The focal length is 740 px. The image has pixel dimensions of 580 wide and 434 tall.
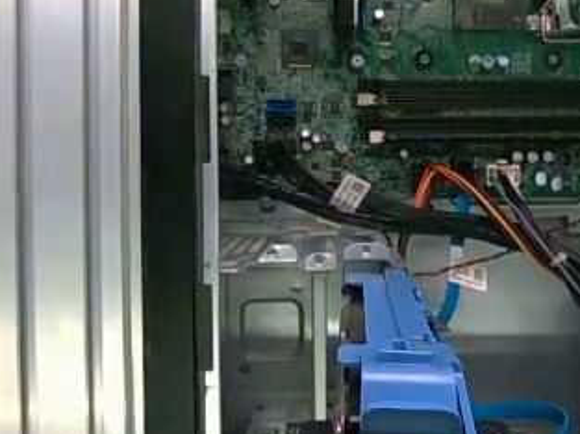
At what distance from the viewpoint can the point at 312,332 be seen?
44.2cm

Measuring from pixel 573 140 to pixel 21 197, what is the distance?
1.070ft

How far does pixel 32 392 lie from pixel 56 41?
20.9 centimetres

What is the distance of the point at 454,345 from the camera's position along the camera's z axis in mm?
446

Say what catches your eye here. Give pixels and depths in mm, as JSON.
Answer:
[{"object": "blue plastic bracket", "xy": [412, 407], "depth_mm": 128}]

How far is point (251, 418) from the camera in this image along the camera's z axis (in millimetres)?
446

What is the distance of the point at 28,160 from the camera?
448 millimetres

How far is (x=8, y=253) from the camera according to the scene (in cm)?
45.2

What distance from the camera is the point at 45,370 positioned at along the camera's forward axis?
455 mm

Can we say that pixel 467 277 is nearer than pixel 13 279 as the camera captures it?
Yes

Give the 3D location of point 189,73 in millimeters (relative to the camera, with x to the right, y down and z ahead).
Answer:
(-36, -52, 265)

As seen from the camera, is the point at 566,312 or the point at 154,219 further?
the point at 566,312

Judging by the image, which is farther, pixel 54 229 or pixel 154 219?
pixel 54 229

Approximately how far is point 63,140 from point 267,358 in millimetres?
177

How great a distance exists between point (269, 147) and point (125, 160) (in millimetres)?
113

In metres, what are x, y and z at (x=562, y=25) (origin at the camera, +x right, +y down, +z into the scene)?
(0.157, -0.110, 0.405)

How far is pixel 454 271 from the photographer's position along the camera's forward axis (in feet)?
1.235

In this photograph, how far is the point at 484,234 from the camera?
37.2 centimetres
